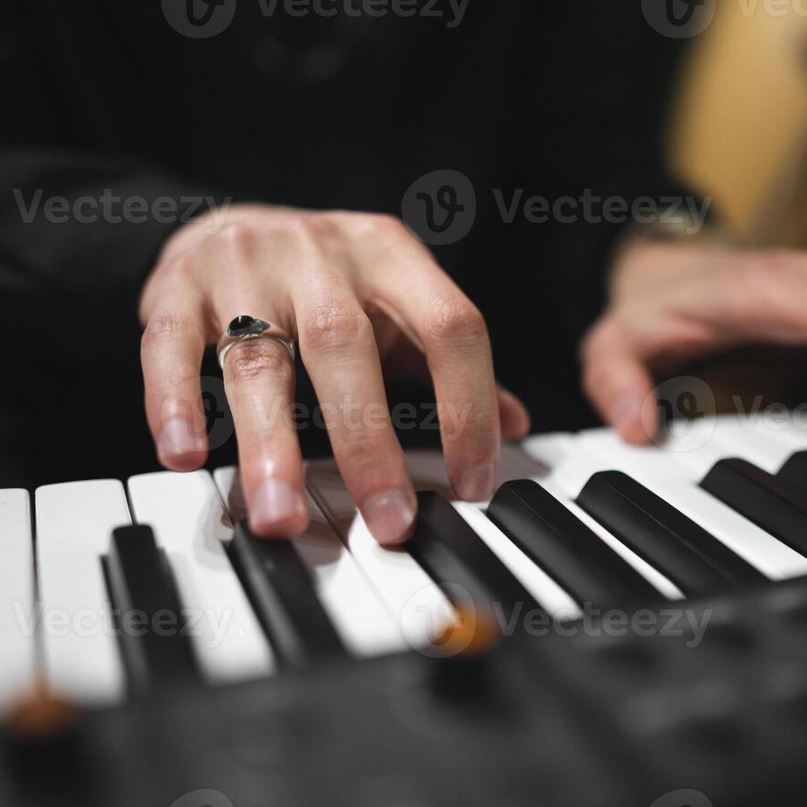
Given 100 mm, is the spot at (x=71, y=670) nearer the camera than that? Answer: no
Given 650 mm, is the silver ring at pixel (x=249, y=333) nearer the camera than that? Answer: yes
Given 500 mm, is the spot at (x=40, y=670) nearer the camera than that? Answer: yes
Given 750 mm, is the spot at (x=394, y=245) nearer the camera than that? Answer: yes
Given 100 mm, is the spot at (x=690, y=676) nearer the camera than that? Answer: no
